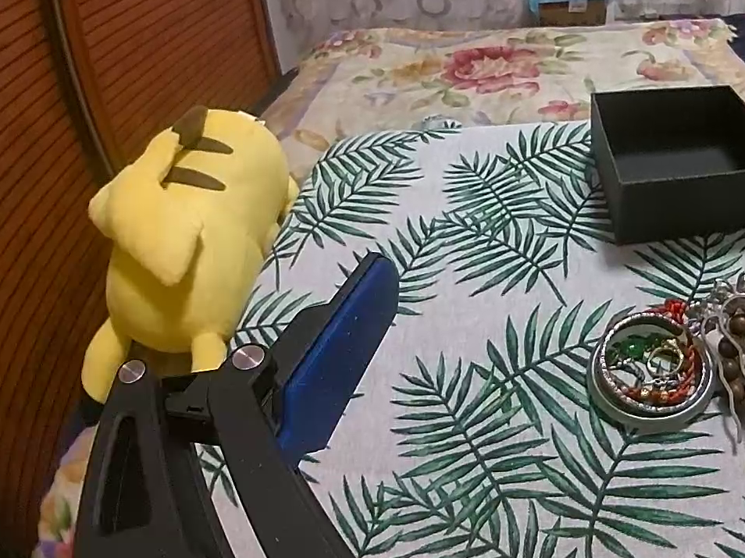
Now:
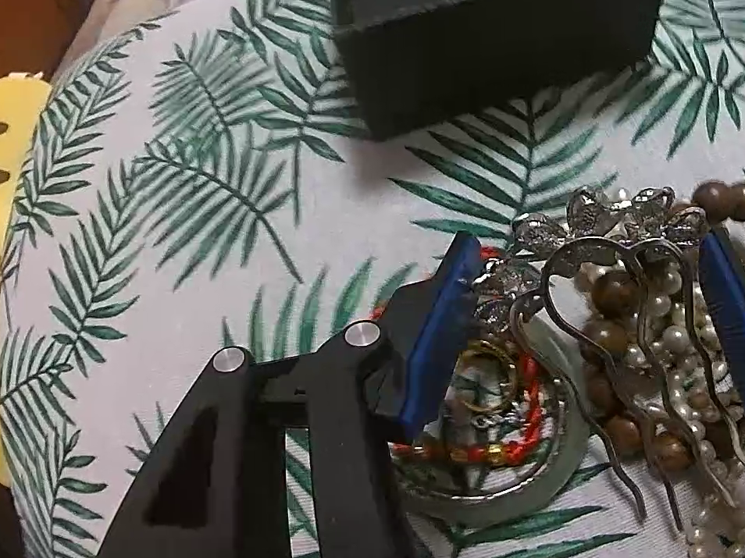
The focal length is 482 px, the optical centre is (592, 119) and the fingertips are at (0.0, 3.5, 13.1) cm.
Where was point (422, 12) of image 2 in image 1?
[662, 180]
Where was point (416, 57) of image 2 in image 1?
[652, 205]
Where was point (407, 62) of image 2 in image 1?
[647, 206]
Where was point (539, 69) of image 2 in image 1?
[715, 221]
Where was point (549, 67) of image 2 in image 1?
[720, 221]
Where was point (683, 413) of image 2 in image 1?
out of view
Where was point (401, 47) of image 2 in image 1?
[645, 198]
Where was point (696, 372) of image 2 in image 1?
out of view
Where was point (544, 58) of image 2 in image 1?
[718, 216]
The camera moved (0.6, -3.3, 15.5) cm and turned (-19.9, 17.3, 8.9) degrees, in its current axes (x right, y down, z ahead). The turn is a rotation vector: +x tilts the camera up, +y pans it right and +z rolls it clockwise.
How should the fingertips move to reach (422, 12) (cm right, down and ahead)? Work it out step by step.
Match in image 1: (662, 180)
Lens distortion: too large to triangulate
Depth by eye ≈ 14.3 cm
Right of the camera ≈ -5.4 cm
Down from the camera ≈ -3.4 cm
From the fingertips = (right, down, depth) − fingertips = (-5.4, -3.4, 14.3) − (0.0, 3.5, 13.1) = (-5.4, -6.9, 1.2) cm
Would the fingertips close on that exact spot? no
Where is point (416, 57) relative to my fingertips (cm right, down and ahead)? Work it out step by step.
Match in image 1: (652, 205)
Lens distortion: too large to triangulate
Depth by eye ≈ 15.6 cm
Right of the camera ≈ -6.0 cm
Down from the camera ≈ -2.1 cm
From the fingertips = (right, down, depth) − fingertips = (-6.0, -2.1, 15.6) − (0.0, 3.5, 13.1) = (-6.0, -5.6, 2.5) cm
Would the fingertips close on that exact spot? no
